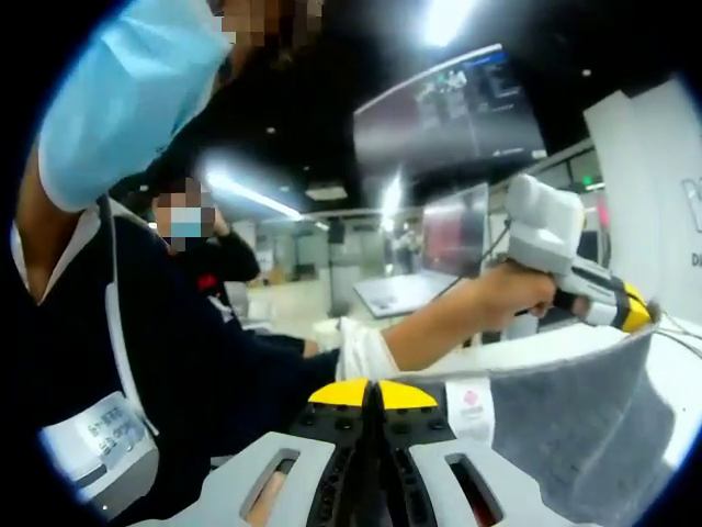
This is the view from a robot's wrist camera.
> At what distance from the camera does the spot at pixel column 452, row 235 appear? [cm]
60.0 centimeters
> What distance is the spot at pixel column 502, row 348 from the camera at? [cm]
45.9 centimeters
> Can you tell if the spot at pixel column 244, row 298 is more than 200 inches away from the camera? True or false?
false
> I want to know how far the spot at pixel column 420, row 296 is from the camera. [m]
0.516 meters
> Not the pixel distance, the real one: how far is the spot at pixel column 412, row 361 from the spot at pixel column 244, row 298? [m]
1.905 meters
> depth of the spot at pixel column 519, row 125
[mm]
358 millimeters
